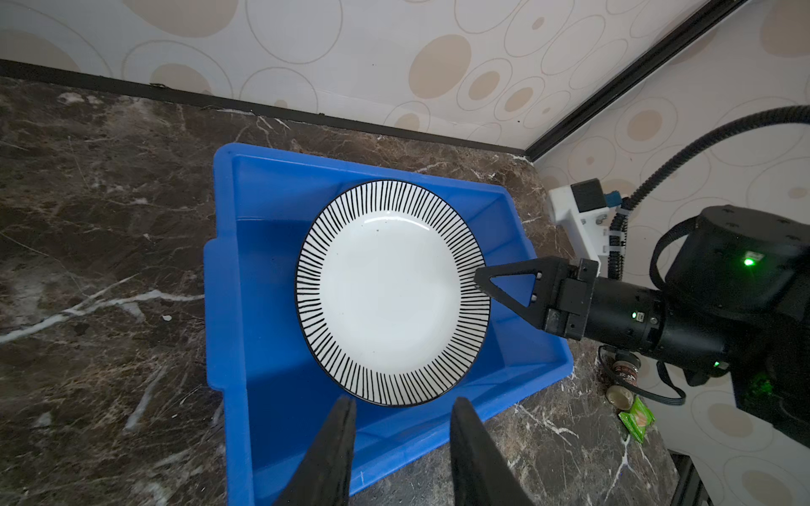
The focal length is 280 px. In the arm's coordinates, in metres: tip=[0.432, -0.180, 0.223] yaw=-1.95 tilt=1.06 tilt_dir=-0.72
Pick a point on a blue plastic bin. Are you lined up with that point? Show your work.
Blue plastic bin: at (274, 188)
Going straight down, the gripper lands at: (280, 419)
Error right in the image ≈ -0.050 m
Error up in the image ≈ 0.178 m
Image right, in the arm's axes = (cos(yaw), sin(yaw)) = (cos(-1.95), sin(-1.95)) = (-0.370, -0.929)
Image up, in the arm's axes = (-sin(yaw), cos(yaw)) = (0.929, -0.370)
Move = error right · image right + error up · image up = -0.050 · (-0.370, -0.929) + 0.178 · (0.929, -0.370) = (0.184, -0.019) m
Goal = tip + move = (0.432, -0.180) + (0.184, -0.019) = (0.616, -0.199) m
Length of the move = √(0.184² + (-0.019)²) = 0.185 m
Lined up (within 0.02 m)? 0.185 ≥ 0.02, so no
